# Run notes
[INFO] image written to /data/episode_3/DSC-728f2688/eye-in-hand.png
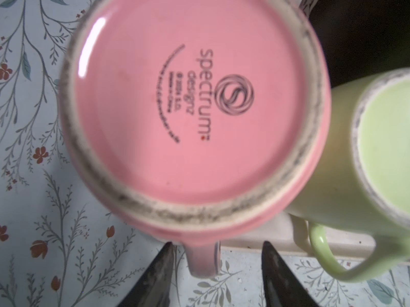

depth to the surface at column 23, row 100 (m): 0.183
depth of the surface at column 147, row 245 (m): 0.162
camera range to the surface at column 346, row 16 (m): 0.089
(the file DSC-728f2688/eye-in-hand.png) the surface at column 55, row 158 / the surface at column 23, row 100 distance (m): 0.065
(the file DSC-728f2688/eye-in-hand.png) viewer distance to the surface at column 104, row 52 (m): 0.056
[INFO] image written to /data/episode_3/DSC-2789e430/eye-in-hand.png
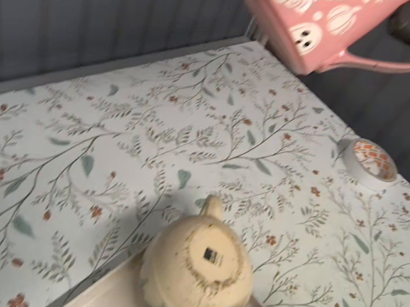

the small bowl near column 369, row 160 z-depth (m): 0.608
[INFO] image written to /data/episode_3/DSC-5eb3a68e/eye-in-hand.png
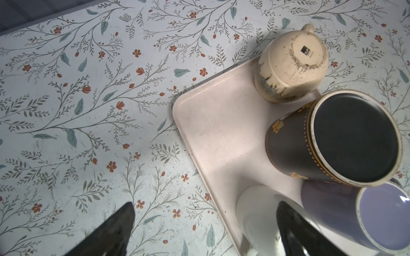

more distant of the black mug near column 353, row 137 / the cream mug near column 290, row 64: cream mug
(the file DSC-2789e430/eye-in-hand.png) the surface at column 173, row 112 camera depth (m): 0.534
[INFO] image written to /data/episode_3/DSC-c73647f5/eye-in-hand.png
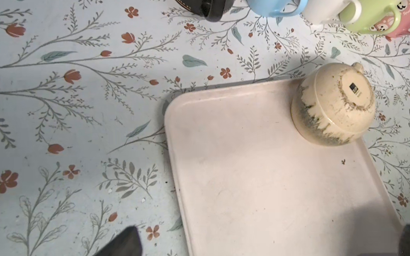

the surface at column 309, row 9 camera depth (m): 0.404
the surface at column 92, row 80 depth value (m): 0.322
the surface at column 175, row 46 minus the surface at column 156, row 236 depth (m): 0.075
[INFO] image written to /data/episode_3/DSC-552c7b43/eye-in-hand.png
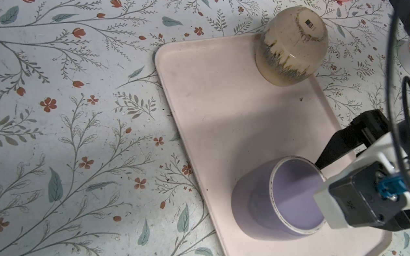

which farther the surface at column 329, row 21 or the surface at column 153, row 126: surface at column 329, row 21
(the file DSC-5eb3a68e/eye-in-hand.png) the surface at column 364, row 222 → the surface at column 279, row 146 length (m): 0.116
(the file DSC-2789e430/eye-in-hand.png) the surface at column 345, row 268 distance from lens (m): 0.467
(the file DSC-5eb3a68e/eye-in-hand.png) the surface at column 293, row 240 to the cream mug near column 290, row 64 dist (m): 0.199
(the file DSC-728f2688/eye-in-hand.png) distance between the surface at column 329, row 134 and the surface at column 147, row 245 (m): 0.165
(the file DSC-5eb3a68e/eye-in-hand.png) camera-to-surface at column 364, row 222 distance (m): 0.164
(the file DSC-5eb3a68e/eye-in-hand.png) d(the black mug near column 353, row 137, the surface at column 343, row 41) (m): 0.287
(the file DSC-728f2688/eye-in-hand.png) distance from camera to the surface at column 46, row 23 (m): 0.190
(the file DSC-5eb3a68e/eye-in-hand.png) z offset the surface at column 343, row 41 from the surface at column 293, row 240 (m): 0.238
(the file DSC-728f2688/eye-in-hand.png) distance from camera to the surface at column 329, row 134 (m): 0.065
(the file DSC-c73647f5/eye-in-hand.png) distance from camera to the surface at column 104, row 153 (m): 0.300
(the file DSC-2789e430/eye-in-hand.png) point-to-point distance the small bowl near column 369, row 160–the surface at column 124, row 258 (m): 0.445
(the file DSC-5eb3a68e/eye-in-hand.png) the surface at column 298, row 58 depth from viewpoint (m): 0.198
